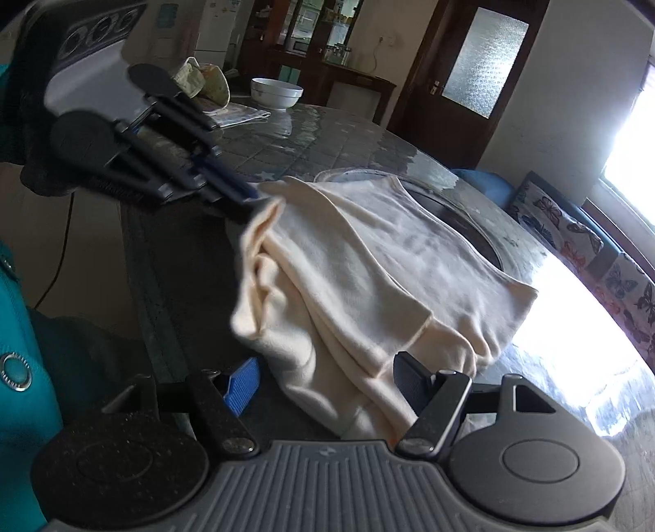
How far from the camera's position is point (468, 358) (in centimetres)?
20.2

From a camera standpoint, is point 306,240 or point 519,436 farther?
point 306,240

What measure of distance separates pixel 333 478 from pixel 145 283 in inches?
7.78

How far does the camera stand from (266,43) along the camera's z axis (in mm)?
3140

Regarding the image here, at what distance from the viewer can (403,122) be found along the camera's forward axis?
232.1 cm

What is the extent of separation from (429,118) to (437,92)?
26.6 cm

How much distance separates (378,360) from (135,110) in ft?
0.759

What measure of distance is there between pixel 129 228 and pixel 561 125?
7.187 ft

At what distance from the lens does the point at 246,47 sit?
3352 mm

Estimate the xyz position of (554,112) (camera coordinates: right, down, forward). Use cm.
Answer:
(144.8, -109.3, 129.4)

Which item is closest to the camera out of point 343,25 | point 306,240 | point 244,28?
point 306,240

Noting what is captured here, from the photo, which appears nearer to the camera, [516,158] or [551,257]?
[551,257]

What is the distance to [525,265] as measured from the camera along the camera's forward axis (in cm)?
42.3

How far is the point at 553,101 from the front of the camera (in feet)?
4.163

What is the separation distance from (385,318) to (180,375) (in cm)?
14.3

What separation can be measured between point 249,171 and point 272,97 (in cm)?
37.6

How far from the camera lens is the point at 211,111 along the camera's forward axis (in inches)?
18.09

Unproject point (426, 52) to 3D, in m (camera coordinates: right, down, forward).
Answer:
(0.779, -1.834, 1.795)

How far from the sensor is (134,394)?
68 millimetres

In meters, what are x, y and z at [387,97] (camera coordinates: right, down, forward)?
(0.493, -1.555, 2.162)

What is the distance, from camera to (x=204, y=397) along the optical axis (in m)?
0.077

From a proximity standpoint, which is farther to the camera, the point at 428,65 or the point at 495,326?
the point at 428,65

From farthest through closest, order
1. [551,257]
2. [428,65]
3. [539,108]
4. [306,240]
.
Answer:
[428,65] > [539,108] > [551,257] > [306,240]
